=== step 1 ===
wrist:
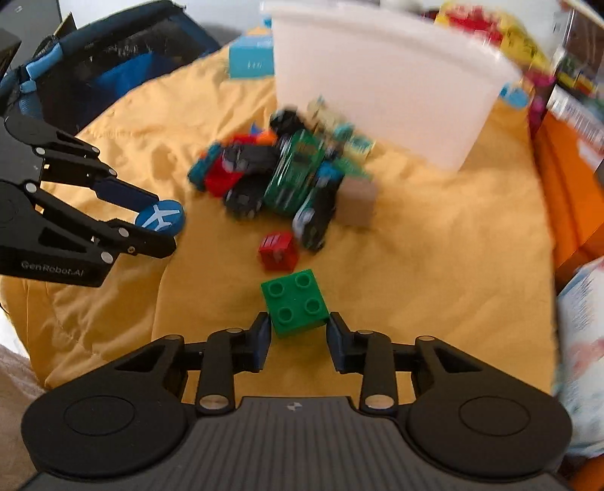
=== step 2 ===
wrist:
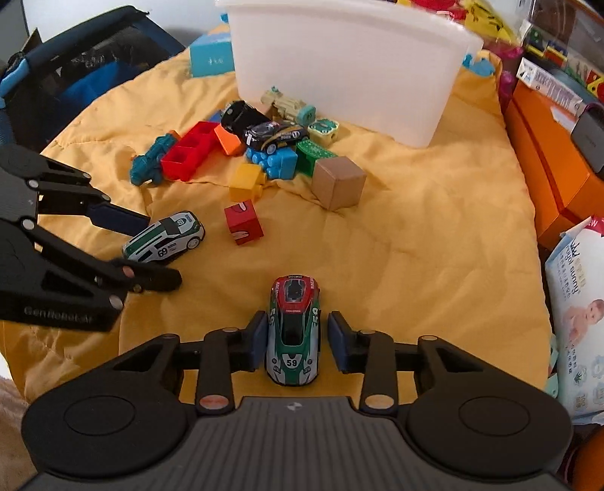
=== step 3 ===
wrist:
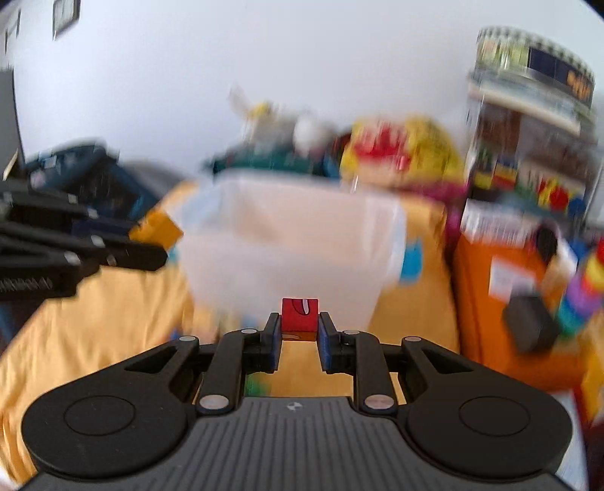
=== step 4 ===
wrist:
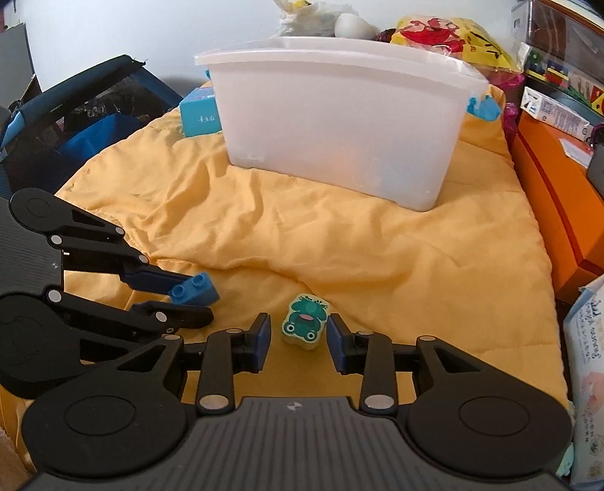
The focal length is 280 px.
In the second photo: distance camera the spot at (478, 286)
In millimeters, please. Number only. 172
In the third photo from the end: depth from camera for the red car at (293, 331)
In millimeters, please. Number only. 135
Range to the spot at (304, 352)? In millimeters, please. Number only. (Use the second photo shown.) 136
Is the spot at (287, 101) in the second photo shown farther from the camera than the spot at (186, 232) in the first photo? Yes.
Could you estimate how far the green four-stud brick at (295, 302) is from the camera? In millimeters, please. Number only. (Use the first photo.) 136
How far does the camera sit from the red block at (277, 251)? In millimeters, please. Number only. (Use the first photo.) 180
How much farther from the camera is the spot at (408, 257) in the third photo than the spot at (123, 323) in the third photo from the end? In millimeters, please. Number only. 153
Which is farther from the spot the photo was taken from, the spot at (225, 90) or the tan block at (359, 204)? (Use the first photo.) spot at (225, 90)
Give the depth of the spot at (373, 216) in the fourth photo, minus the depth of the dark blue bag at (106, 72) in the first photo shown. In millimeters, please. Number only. -250
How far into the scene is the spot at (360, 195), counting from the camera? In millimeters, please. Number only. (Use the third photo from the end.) 209
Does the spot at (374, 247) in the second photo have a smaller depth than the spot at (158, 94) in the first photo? Yes.
